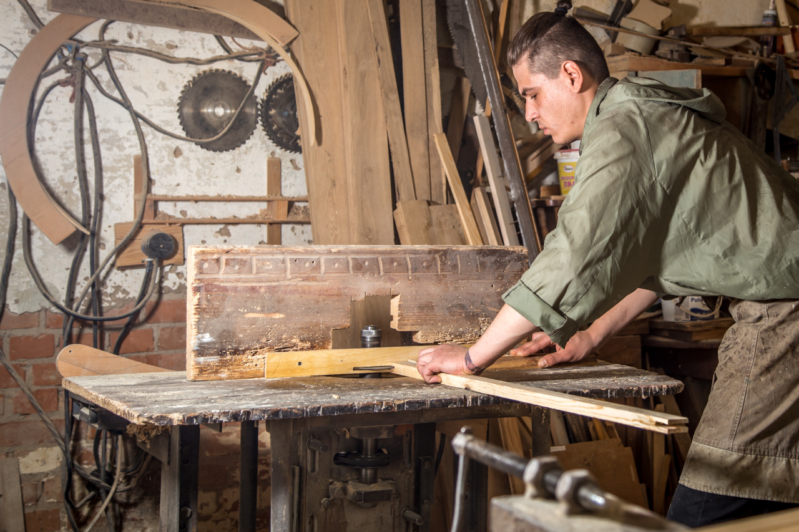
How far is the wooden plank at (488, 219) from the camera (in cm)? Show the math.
Edges: (478, 186), (496, 245)
Physical size ≈ 26.9 cm
Size in pixels = √((496 − 478)² + (245 − 186)²) = 62 px
Focal length ≈ 630 px
Distance = focal length × physical size ÷ size in pixels = 630 × 26.9 ÷ 62 = 273.3 cm
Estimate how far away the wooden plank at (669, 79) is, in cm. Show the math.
Edges: (637, 76), (701, 76)
Physical size ≈ 28.7 cm
Size in pixels = 701 − 637 = 64 px
Distance = focal length × physical size ÷ size in pixels = 630 × 28.7 ÷ 64 = 282.5 cm
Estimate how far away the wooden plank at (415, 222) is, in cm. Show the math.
Edges: (415, 200), (415, 244)
Physical size ≈ 18.7 cm
Size in pixels = 244 − 200 = 44 px
Distance = focal length × physical size ÷ size in pixels = 630 × 18.7 ÷ 44 = 267.8 cm
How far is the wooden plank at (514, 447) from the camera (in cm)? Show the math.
Edges: (507, 417), (520, 494)
Physical size ≈ 30.7 cm
Size in pixels = √((520 − 507)² + (494 − 417)²) = 78 px
Distance = focal length × physical size ÷ size in pixels = 630 × 30.7 ÷ 78 = 248.0 cm
